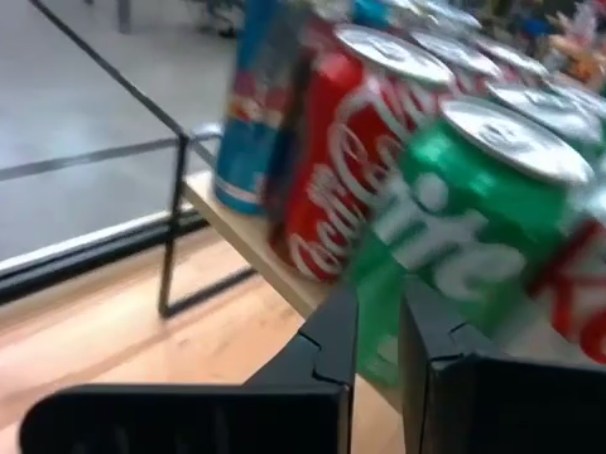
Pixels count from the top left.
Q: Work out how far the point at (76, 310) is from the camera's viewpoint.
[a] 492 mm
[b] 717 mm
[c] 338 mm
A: c
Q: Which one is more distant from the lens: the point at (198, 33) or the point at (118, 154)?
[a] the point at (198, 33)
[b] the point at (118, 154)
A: a
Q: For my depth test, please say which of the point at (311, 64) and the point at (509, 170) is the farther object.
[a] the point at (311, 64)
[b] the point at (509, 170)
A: a
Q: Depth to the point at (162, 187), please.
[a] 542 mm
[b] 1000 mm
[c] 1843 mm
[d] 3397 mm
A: c
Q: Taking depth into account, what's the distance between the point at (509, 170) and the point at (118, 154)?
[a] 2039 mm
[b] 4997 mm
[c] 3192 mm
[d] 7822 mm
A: a
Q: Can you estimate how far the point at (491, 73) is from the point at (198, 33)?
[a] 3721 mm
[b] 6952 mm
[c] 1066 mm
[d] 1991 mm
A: a
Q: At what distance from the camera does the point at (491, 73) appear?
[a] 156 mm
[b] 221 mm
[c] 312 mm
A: b
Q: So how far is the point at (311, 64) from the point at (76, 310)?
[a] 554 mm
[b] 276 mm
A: b
